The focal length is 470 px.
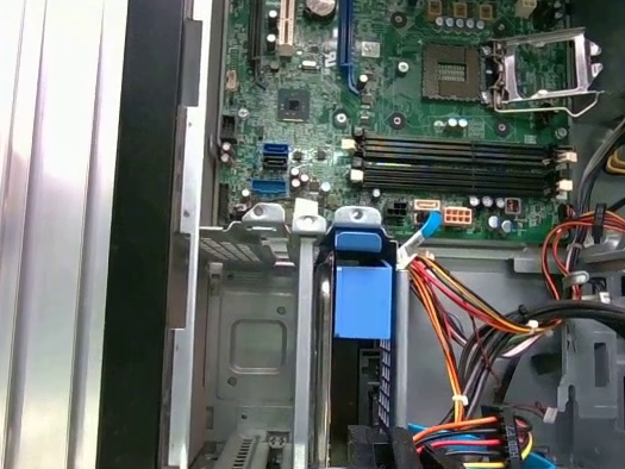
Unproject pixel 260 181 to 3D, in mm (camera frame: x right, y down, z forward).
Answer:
(-35, -35, 322)

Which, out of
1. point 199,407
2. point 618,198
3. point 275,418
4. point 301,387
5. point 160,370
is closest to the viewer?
point 160,370

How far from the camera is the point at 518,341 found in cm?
31.0

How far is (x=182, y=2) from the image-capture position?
172 mm

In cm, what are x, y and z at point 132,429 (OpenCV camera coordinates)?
(-5.7, 6.2, 15.0)

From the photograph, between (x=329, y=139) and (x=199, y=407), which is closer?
(x=199, y=407)

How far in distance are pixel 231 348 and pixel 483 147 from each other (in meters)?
0.226

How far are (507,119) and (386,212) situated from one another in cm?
11.6

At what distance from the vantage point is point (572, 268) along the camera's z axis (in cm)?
30.7

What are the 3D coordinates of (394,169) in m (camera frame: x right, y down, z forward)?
(0.057, -0.045, 0.325)

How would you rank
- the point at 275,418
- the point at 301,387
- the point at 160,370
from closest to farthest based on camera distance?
the point at 160,370
the point at 301,387
the point at 275,418

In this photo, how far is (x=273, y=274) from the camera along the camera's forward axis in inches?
12.99

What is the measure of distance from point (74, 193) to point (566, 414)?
0.382 metres

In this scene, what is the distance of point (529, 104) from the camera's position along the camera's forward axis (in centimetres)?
33.6

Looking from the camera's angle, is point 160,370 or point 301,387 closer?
point 160,370

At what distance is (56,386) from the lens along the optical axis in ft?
1.049

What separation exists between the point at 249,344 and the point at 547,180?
239 mm

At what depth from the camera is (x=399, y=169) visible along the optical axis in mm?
326

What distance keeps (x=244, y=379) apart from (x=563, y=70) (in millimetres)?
323

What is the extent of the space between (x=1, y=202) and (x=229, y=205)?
16.0cm

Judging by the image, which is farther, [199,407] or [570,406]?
[570,406]

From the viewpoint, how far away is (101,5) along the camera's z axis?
35.9cm

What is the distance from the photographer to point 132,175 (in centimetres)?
16.2
